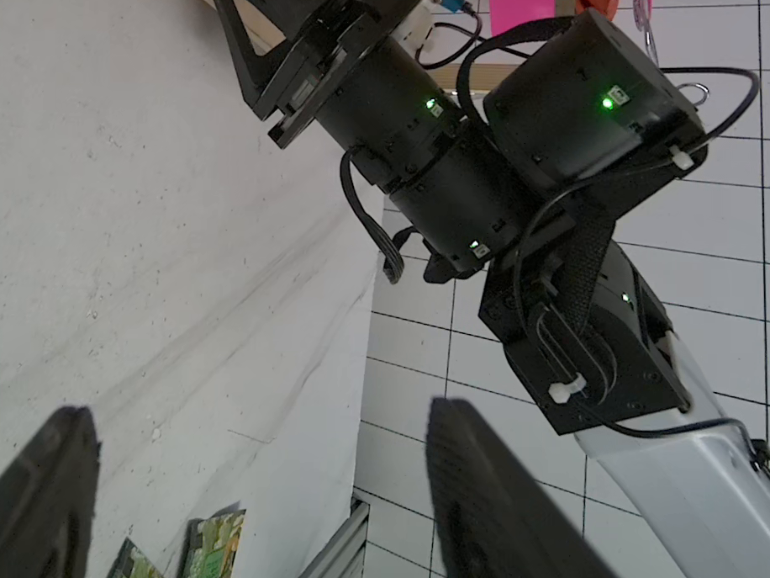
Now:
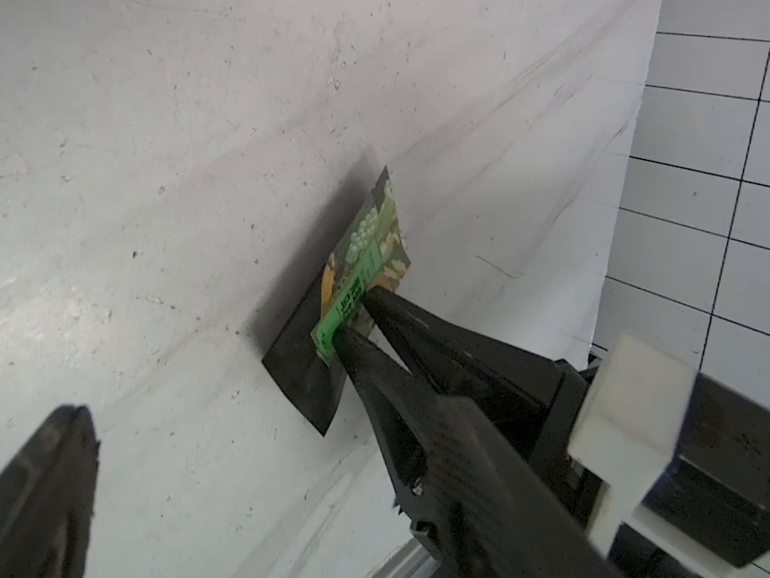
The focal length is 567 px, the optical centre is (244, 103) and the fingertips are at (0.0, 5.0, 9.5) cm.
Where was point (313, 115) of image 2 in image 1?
[73, 343]
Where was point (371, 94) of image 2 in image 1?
[126, 316]
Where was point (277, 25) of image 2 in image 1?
[44, 281]
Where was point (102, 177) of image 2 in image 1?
out of view
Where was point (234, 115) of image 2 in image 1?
[3, 357]
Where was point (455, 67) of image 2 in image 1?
[200, 279]
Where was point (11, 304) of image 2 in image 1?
out of view
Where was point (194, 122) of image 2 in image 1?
out of view
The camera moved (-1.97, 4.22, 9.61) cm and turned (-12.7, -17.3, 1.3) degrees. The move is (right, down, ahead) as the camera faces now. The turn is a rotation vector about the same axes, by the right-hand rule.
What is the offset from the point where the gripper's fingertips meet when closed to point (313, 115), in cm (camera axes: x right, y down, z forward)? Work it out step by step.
In image 1: (73, 343)
Lens distortion: small, but non-square pixels can throw off triangulation
Estimated depth ~ 21.8 cm
Right of the camera = (x - centre x) * depth / focal length = (313 - 244) * 21.8 / 567 = 2.7 cm
Down from the camera = (y - centre y) * depth / focal length = (115 - 103) * 21.8 / 567 = 0.5 cm
Offset = (right, down, depth) - fingertips = (2.7, 0.5, 21.8) - (0.0, 5.0, 9.5) = (2.7, -4.5, 12.3) cm
Between the fingers? no
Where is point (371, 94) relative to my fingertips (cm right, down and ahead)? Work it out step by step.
In image 1: (126, 316)
Lens distortion: small, but non-square pixels can throw off triangulation
Estimated depth ~ 24.5 cm
Right of the camera = (x - centre x) * depth / focal length = (371 - 244) * 24.5 / 567 = 5.5 cm
Down from the camera = (y - centre y) * depth / focal length = (94 - 103) * 24.5 / 567 = -0.4 cm
Offset = (right, down, depth) - fingertips = (5.5, -0.4, 24.5) - (0.0, 5.0, 9.5) = (5.5, -5.4, 15.0) cm
Between the fingers? no
